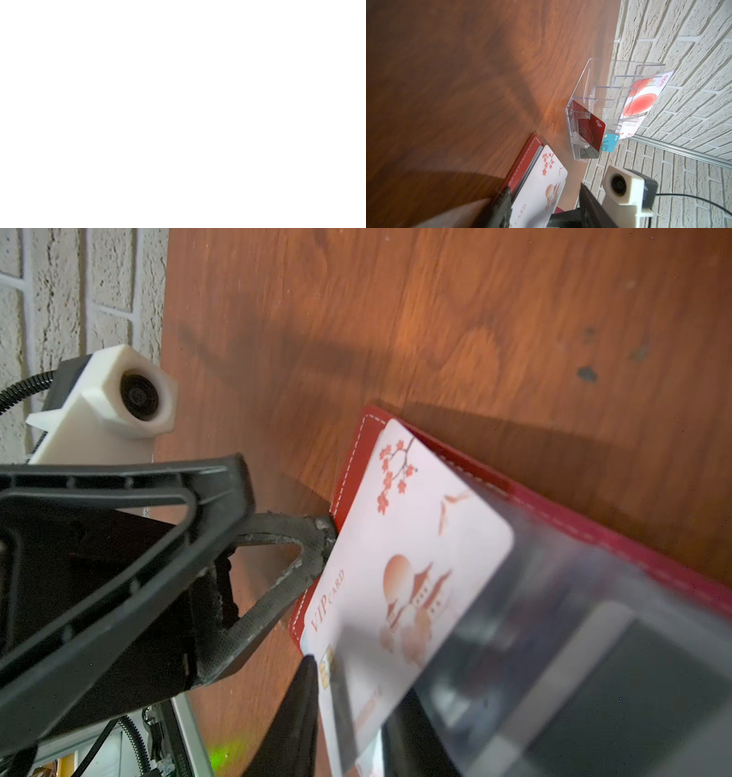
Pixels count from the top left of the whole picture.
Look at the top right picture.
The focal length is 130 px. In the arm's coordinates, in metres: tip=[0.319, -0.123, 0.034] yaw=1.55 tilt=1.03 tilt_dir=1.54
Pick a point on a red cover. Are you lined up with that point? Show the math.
Red cover: pixel (524, 157)
Where the gripper would land if it went straight down: (525, 181)
Error right in the image ≈ 0.007 m
Error up in the image ≈ 0.016 m
Image right, in the arm's axes = (cos(yaw), sin(yaw)) = (cos(1.55), sin(1.55)) = (0.021, 1.000)
Image up, in the arm's axes = (-sin(yaw), cos(yaw)) = (-1.000, 0.021)
Move = error right × image right + error up × image up = 0.007 × (0.021, 1.000) + 0.016 × (-1.000, 0.021) = (-0.016, 0.007) m
New position = tip + move = (0.319, -0.123) + (-0.016, 0.007) = (0.303, -0.116) m
Distance to move = √((-0.016)² + 0.007²) = 0.017 m
Lined up (within 0.02 m)? 0.017 < 0.02, so yes
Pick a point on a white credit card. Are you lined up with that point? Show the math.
White credit card: pixel (544, 177)
Where the gripper would land if it went straight down: (525, 181)
Error right in the image ≈ 0.020 m
Error up in the image ≈ -0.015 m, ignoring height (the point only appears above the landing spot because of the viewpoint)
Image right, in the arm's axes = (cos(yaw), sin(yaw)) = (cos(1.55), sin(1.55)) = (0.021, 1.000)
Image up, in the arm's axes = (-sin(yaw), cos(yaw)) = (-1.000, 0.021)
Move = error right × image right + error up × image up = 0.020 × (0.021, 1.000) + (-0.015) × (-1.000, 0.021) = (0.015, 0.020) m
New position = tip + move = (0.319, -0.123) + (0.015, 0.020) = (0.334, -0.103) m
Distance to move = √(0.015² + 0.020²) = 0.025 m
Lined up (within 0.02 m)? 0.025 ≥ 0.02, so no
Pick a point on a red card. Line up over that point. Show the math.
Red card: pixel (589, 130)
Where the gripper would land if it went straight down: (525, 181)
Error right in the image ≈ 0.119 m
Error up in the image ≈ -0.013 m, ignoring height (the point only appears above the landing spot because of the viewpoint)
Image right, in the arm's axes = (cos(yaw), sin(yaw)) = (cos(1.55), sin(1.55)) = (0.021, 1.000)
Image up, in the arm's axes = (-sin(yaw), cos(yaw)) = (-1.000, 0.021)
Move = error right × image right + error up × image up = 0.119 × (0.021, 1.000) + (-0.013) × (-1.000, 0.021) = (0.015, 0.119) m
New position = tip + move = (0.319, -0.123) + (0.015, 0.119) = (0.334, -0.004) m
Distance to move = √(0.015² + 0.119²) = 0.120 m
Lined up before moving (within 0.02 m)? 0.120 ≥ 0.02, so no
